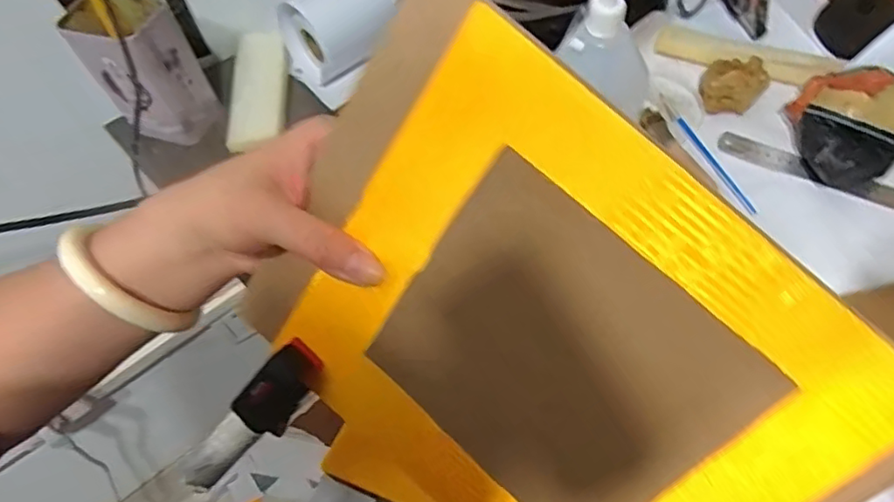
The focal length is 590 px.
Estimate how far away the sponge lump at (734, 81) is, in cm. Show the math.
Opposite edges: (699, 82), (770, 82)
True size ≈ 6.8 cm
Apparent size = 770 - 699 = 71 px
Distance from the camera = focal length · true size / apparent size = 590 · 6.8 / 71 = 56.5 cm
